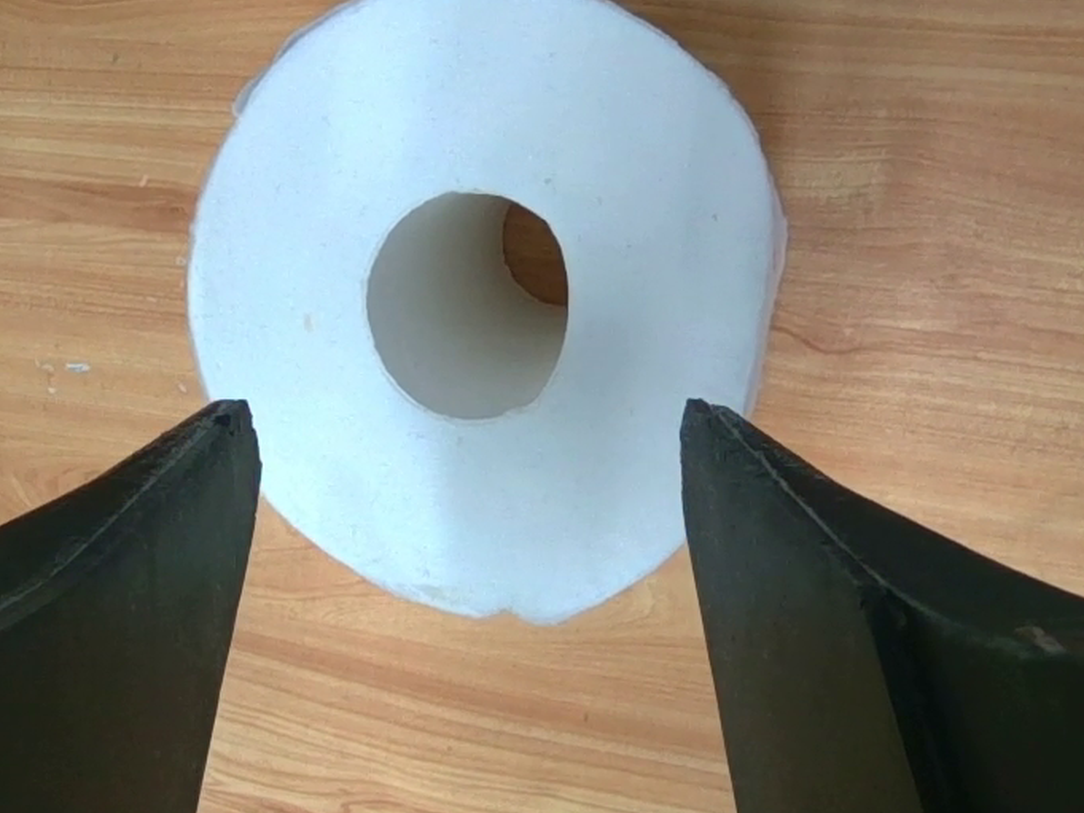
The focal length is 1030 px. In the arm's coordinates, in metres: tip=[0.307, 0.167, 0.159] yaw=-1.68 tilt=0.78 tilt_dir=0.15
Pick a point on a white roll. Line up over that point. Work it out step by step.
White roll: pixel (470, 406)
Spot straight below the gripper: (527, 364)
Error right in the image ≈ -0.008 m
Error up in the image ≈ -0.005 m
Image right, in the arm's axes = (cos(yaw), sin(yaw)) = (cos(-1.68), sin(-1.68)) = (-0.109, -0.994)
Image up, in the arm's axes = (-sin(yaw), cos(yaw)) = (0.994, -0.109)
Move = error right * image right + error up * image up = -0.008 * (-0.109, -0.994) + (-0.005) * (0.994, -0.109) = (-0.004, 0.008) m
Target = tip + move = (0.307, 0.167) + (-0.004, 0.008) = (0.303, 0.175) m
Length of the move = sqrt((-0.004)^2 + 0.008^2) = 0.009 m
Lined up before the move (within 0.02 m)? 0.009 < 0.02, so yes
